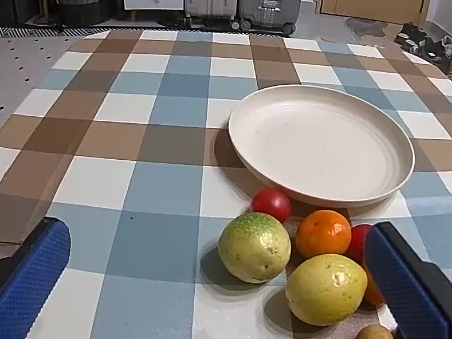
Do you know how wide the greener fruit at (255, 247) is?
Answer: 4.6 cm
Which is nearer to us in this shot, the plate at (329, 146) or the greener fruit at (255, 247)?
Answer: the greener fruit
